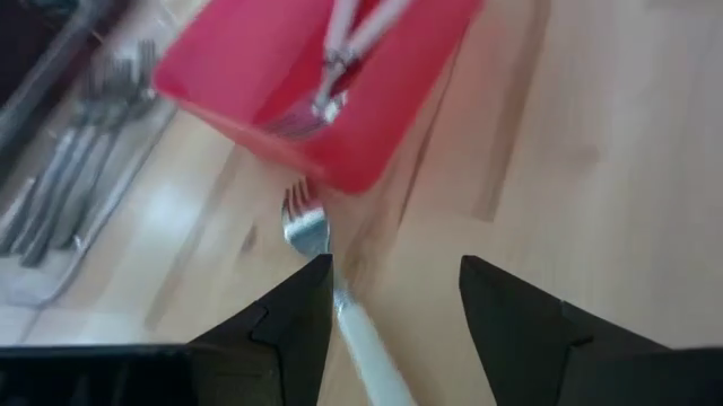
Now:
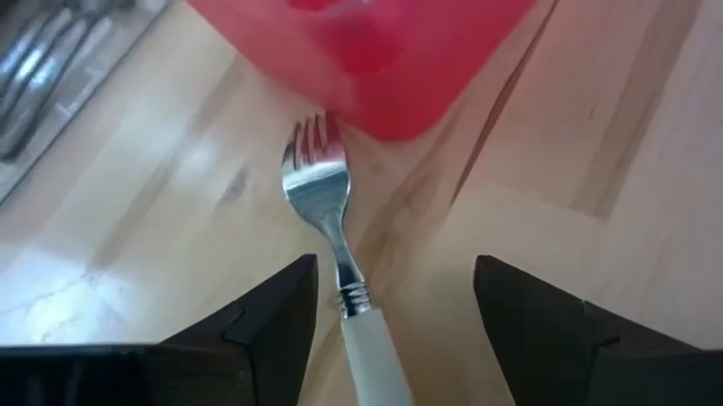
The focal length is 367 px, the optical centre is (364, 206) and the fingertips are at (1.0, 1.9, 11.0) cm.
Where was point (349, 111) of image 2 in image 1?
[322, 175]
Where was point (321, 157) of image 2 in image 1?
[307, 210]
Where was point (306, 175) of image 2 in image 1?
[299, 224]
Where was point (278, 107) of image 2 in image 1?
[270, 180]
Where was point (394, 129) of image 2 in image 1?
[353, 184]
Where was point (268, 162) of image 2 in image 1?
[270, 220]
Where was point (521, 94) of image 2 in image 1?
[434, 146]
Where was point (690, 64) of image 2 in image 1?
[533, 111]
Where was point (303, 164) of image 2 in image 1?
[296, 216]
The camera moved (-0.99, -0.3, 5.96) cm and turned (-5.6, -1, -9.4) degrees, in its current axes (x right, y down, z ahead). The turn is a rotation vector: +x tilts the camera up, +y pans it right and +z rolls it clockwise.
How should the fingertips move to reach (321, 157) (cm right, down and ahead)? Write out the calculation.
In image 1: (307, 210)
Lens distortion: small
Without the rotation = (307, 210) rotated by (5.6, 1, 9.4) degrees = (316, 165)
Shift in y = 165 - 157 = 8 px, too small to triangulate
Estimated depth: about 13.7 cm
Right of the camera = (x - centre x) * depth / focal length = (321 - 364) * 13.7 / 367 = -1.6 cm
Down from the camera = (y - centre y) * depth / focal length = (157 - 206) * 13.7 / 367 = -1.8 cm
Offset = (right, down, depth) - fingertips = (-1.6, -1.8, 13.7) - (1.0, 1.9, 11.0) = (-2.6, -3.7, 2.7) cm
Between the fingers? no
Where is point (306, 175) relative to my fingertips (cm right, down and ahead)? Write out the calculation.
In image 1: (299, 224)
Lens distortion: small
Without the rotation = (299, 224) rotated by (5.6, 1, 9.4) degrees = (306, 178)
Shift in y = 178 - 175 = 3 px, too small to triangulate
Estimated depth: about 13.6 cm
Right of the camera = (x - centre x) * depth / focal length = (306 - 364) * 13.6 / 367 = -2.1 cm
Down from the camera = (y - centre y) * depth / focal length = (175 - 206) * 13.6 / 367 = -1.1 cm
Offset = (right, down, depth) - fingertips = (-2.1, -1.1, 13.6) - (1.0, 1.9, 11.0) = (-3.1, -3.0, 2.6) cm
Between the fingers? no
